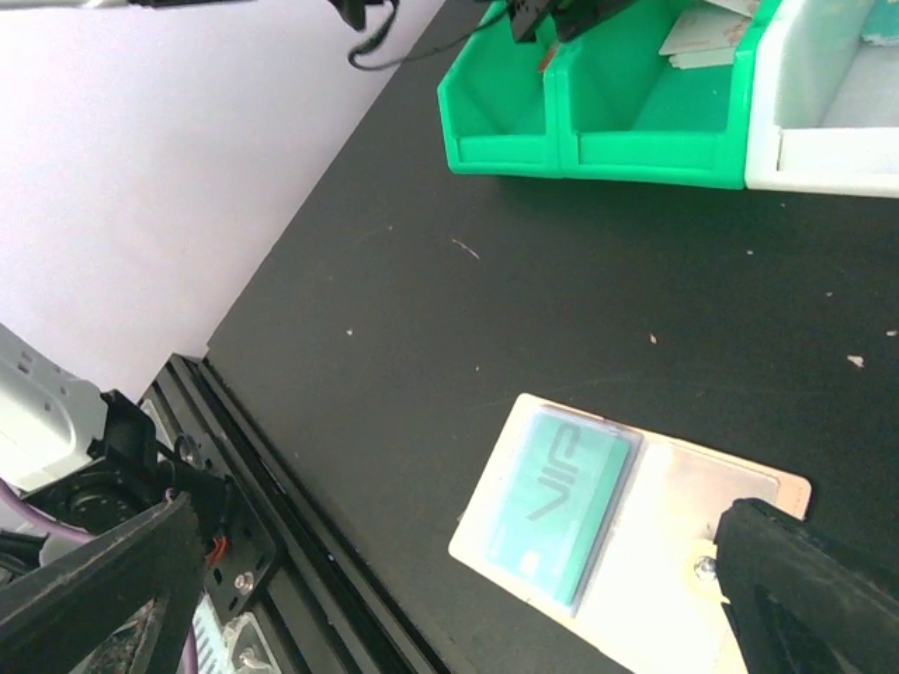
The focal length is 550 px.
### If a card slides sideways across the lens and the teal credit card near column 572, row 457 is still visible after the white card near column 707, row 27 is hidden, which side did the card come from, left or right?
right

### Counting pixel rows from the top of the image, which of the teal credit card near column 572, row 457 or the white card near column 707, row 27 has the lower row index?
the white card

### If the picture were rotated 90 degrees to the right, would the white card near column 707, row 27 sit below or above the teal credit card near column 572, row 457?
below

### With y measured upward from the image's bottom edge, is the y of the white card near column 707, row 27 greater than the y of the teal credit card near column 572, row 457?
yes

